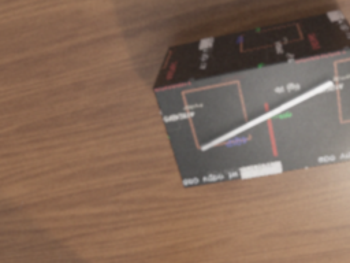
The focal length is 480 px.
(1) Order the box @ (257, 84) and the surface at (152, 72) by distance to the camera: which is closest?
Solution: the box @ (257, 84)
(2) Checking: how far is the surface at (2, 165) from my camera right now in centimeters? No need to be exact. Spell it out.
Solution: thirty-eight centimetres
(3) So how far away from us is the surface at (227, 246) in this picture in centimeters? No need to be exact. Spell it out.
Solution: forty centimetres
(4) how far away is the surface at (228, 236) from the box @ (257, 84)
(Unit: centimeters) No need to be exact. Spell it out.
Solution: eighteen centimetres
